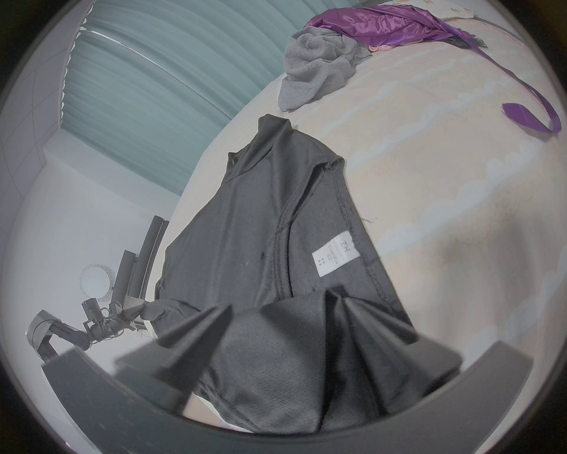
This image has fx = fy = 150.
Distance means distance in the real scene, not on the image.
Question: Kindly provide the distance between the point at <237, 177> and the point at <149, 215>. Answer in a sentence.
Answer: The actual distance between the point at <237, 177> and the point at <149, 215> is close to 255.0 centimeters.

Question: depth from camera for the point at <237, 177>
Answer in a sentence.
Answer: The distance from the camera to the point at <237, 177> is 26.2 centimeters.

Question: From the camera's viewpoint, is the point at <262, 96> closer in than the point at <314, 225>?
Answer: no

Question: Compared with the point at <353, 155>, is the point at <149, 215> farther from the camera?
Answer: yes

